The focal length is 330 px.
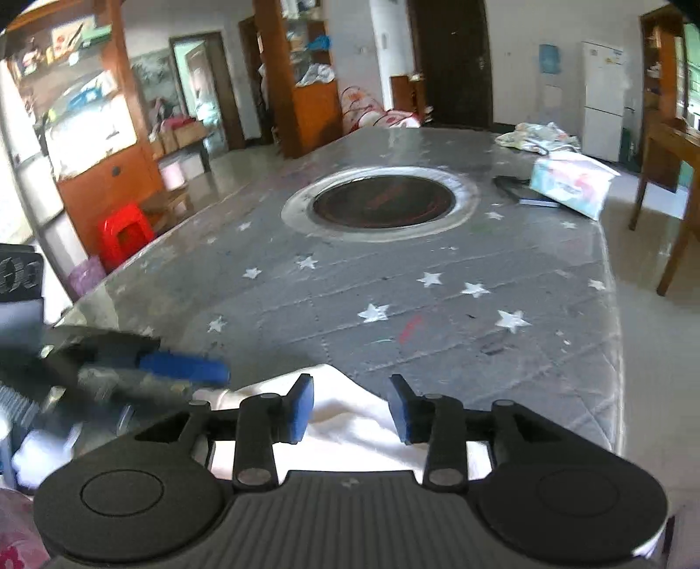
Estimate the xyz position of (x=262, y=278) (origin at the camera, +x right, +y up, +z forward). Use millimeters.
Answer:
(-99, 29, 361)

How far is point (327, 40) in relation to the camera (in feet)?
9.24

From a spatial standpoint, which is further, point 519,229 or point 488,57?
point 488,57

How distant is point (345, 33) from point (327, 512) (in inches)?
160.07

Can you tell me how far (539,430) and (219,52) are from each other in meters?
5.26

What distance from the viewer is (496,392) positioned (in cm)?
21.0

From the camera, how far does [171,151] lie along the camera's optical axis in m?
3.14

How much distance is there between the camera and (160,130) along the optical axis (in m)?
3.05

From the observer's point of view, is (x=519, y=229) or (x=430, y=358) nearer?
(x=430, y=358)

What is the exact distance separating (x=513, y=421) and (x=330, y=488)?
5.3 cm

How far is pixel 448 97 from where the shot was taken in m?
3.55

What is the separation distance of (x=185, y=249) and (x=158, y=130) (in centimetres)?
395.5

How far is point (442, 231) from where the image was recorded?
390mm

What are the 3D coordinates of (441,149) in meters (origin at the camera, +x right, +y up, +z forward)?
(0.217, 0.364, 0.689)

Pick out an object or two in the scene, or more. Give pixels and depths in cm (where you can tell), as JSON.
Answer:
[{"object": "soft tissue pack", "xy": [568, 184], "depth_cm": 37.0}, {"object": "red stool", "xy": [124, 233], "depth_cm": 152.6}, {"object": "crumpled cloth", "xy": [538, 133], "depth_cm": 66.8}, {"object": "grey star-patterned table", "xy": [437, 306], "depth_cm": 28.6}, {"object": "white garment", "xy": [350, 427]}]

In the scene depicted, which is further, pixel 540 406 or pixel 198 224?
pixel 198 224

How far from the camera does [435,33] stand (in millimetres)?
3014

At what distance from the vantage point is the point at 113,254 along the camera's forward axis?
4.778ft
